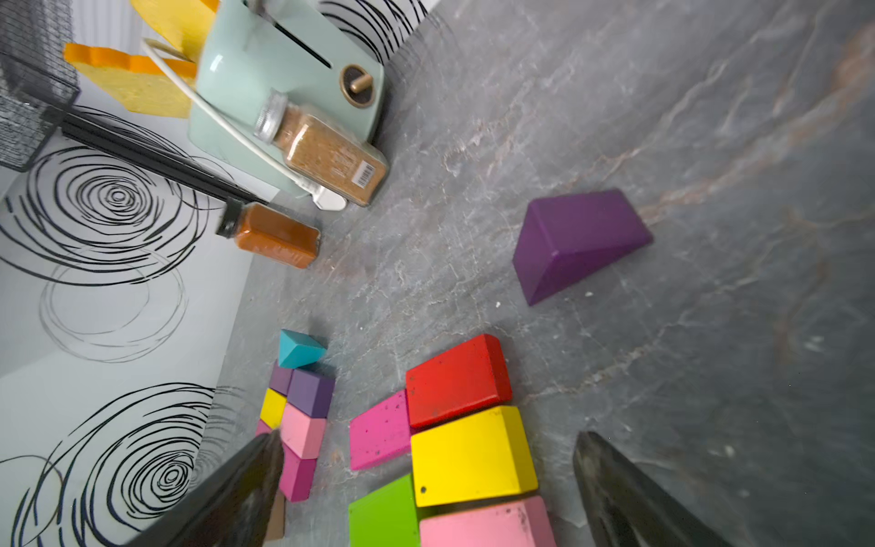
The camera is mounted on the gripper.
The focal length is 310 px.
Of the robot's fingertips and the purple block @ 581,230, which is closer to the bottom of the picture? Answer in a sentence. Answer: The robot's fingertips are closer to the bottom edge than the purple block @ 581,230.
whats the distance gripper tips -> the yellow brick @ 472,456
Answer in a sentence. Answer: The yellow brick @ 472,456 sits 53 mm from the gripper's fingertips.
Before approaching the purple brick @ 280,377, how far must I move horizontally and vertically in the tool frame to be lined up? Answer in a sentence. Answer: The sideways and vertical offset from the gripper's axis to the purple brick @ 280,377 is 159 mm left and 150 mm down.
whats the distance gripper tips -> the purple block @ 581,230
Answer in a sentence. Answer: The purple block @ 581,230 sits 94 mm from the gripper's fingertips.
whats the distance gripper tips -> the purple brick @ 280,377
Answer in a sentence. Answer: The purple brick @ 280,377 sits 283 mm from the gripper's fingertips.
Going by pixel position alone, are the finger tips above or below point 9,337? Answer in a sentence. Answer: In the picture, the finger tips are below point 9,337.
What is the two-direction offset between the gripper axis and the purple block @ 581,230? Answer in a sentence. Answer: In the tool frame, pointing the fingers straight at the purple block @ 581,230 calls for a shift of 61 mm right and 47 mm up.
